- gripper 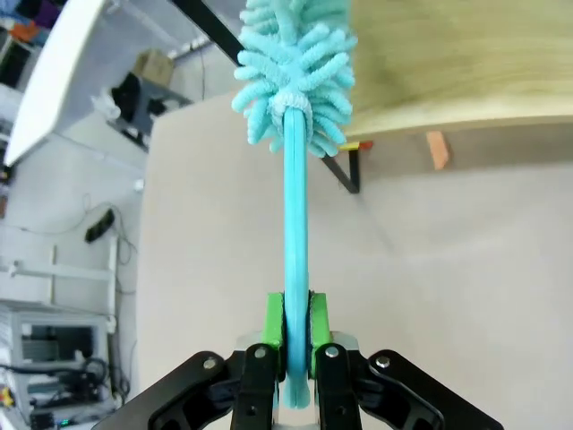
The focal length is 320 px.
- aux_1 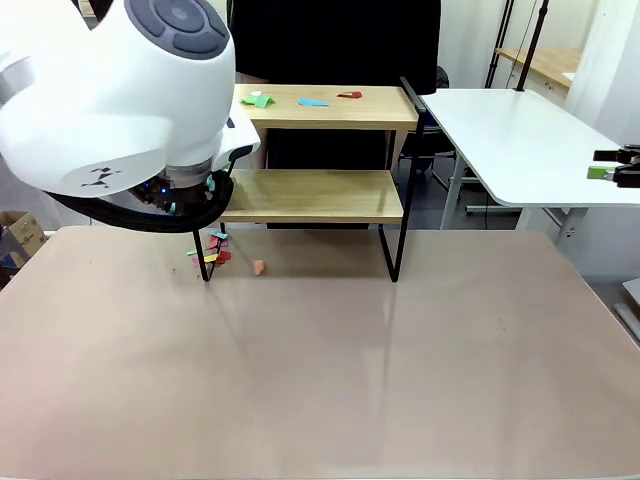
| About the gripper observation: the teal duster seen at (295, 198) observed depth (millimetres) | 135 |
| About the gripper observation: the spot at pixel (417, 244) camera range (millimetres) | 367 |
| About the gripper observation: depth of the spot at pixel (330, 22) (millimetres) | 147 |
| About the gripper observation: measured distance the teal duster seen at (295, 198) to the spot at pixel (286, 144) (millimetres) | 25 |
